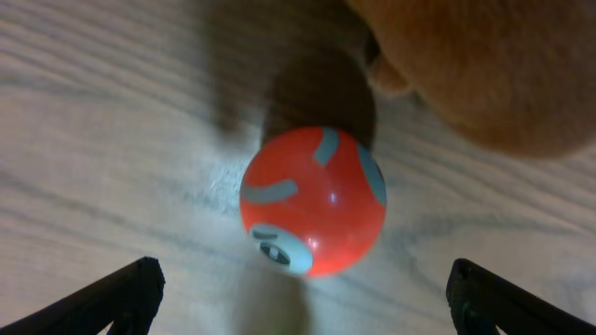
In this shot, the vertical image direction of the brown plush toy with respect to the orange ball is up.
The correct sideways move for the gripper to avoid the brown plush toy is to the left.
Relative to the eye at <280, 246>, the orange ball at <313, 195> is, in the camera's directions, 0.011 m right, 0.018 m up and 0.005 m back.
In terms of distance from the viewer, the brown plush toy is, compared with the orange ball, closer.
